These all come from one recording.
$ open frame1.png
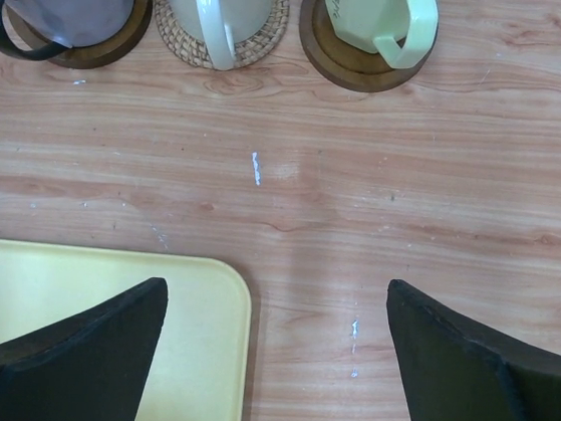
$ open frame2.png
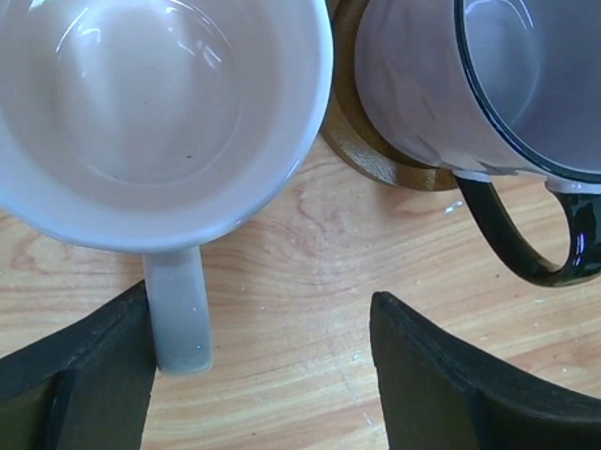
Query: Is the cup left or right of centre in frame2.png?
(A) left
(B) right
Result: A
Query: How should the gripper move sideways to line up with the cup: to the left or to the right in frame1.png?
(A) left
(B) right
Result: B
